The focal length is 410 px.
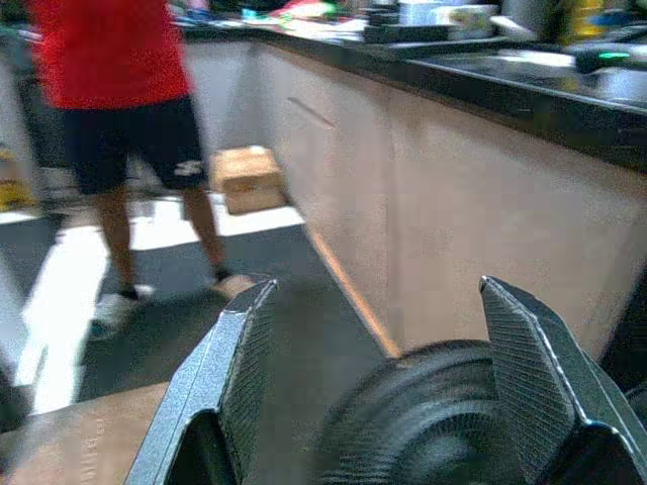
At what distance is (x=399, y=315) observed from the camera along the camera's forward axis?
1.10 meters

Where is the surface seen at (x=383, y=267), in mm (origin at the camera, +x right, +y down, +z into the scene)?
(164, 65, 1141)

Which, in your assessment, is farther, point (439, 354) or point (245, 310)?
point (439, 354)

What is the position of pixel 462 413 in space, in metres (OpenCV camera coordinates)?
(0.155, 0.191, 0.458)

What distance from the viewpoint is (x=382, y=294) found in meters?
1.19

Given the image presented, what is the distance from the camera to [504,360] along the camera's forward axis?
0.294ft

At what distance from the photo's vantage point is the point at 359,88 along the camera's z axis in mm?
1073

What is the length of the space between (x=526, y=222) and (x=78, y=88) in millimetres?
1035

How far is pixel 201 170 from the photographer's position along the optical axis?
46.90 inches

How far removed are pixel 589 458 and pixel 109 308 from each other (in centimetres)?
144.5

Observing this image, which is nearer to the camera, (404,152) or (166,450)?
(166,450)

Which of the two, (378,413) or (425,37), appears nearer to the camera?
(378,413)

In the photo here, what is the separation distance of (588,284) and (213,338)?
568 mm

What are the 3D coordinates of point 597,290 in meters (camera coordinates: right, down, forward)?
(0.344, 0.059, 0.510)

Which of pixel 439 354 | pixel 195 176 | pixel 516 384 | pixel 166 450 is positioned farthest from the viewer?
pixel 195 176

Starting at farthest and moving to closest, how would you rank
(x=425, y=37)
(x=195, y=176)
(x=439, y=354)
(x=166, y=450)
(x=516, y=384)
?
(x=195, y=176) > (x=425, y=37) > (x=439, y=354) > (x=516, y=384) > (x=166, y=450)

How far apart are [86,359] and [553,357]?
4.553ft

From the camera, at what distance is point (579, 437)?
6.7 centimetres

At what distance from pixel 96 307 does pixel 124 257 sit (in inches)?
7.76

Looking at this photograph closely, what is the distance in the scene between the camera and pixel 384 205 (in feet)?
3.48

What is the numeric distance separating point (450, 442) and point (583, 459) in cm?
45.2

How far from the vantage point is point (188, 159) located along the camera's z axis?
1.16m

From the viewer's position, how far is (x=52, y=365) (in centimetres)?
117.7
